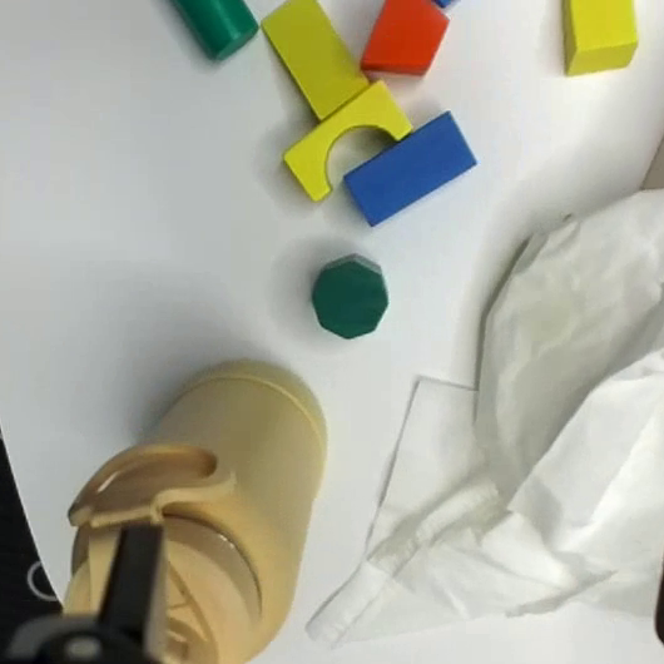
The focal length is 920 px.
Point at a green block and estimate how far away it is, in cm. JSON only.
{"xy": [350, 283], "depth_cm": 48.4}
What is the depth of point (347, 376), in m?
0.545
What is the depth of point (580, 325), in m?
0.468
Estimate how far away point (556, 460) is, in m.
0.472
